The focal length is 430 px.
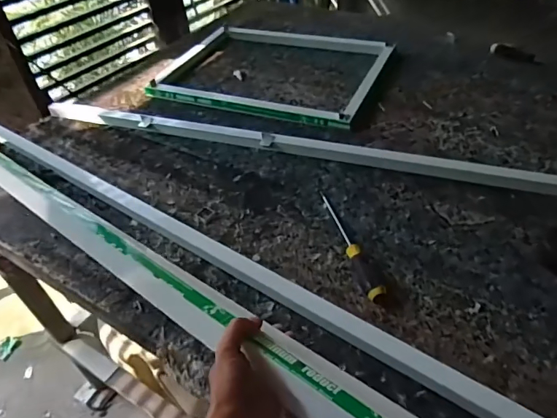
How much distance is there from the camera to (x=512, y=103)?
0.956 metres

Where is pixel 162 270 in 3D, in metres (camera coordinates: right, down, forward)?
(-0.146, 0.077, 0.545)

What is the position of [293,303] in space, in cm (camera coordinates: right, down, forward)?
(2.1, 13.4, 62.0)

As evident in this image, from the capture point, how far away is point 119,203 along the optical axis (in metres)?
0.814

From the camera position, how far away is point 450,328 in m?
0.579

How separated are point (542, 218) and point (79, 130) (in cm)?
97.7

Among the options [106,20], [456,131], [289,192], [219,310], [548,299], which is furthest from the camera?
[106,20]

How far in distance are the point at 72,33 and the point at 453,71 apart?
71.57 inches

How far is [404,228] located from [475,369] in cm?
24.3

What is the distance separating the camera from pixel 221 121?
1.041m

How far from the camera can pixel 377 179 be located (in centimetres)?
80.8

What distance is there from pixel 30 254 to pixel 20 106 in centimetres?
84.4

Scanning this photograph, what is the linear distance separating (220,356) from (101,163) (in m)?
0.635

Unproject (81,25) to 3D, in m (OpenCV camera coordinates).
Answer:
(-0.978, -0.912, 2.120)

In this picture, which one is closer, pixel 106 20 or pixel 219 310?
pixel 219 310

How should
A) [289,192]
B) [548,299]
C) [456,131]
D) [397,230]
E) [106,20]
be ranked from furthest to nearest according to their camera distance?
[106,20] > [456,131] > [289,192] > [397,230] > [548,299]

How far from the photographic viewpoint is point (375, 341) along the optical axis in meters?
0.559

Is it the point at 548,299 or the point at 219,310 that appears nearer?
the point at 219,310

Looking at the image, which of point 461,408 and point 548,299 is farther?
point 548,299

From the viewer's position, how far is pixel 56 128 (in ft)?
3.404

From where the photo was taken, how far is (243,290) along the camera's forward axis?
65.5 cm

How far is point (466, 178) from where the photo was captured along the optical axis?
0.796 m

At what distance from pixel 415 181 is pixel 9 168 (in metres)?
0.714
